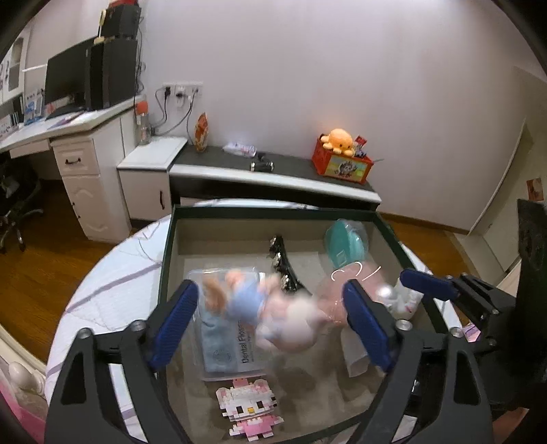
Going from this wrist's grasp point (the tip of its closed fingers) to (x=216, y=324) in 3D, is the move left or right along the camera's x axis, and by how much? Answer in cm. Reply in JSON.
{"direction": "left", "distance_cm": 3.7}

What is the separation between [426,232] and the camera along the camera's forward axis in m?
1.767

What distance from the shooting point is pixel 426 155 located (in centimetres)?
129.0

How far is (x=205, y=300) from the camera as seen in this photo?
14.3 centimetres

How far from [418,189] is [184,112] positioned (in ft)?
6.322

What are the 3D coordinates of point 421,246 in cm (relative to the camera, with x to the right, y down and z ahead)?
(140.5, 19.7, 155.7)

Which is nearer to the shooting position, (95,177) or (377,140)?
(95,177)

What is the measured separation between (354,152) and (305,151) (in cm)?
31.5

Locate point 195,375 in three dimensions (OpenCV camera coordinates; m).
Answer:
(-0.063, 0.130, 0.140)

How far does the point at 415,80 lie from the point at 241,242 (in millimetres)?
1559

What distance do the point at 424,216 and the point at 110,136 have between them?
8.547ft

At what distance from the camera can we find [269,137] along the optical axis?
3.953ft

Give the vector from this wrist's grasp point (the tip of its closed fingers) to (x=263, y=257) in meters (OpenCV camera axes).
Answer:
(-0.005, 0.005, 0.123)

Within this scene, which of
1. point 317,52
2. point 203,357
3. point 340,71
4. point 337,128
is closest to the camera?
point 203,357

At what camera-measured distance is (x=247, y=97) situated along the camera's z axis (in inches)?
40.51

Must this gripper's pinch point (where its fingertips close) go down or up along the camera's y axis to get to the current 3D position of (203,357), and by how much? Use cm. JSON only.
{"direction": "down", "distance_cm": 6.2}

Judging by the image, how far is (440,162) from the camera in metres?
1.324

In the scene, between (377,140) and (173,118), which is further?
(377,140)

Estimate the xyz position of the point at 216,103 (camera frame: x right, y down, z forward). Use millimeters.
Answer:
(-296, -695, 1033)

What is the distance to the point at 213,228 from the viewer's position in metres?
0.240

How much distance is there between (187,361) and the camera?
14.8 centimetres

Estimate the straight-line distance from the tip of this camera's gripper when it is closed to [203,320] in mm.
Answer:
59

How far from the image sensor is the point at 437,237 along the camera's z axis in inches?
69.17

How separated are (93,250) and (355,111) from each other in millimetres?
1797

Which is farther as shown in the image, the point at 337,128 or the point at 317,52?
the point at 337,128

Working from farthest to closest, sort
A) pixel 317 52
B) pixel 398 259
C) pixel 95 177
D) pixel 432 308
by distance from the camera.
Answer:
pixel 317 52 → pixel 95 177 → pixel 398 259 → pixel 432 308

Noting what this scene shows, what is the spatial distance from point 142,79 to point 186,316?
1373 mm
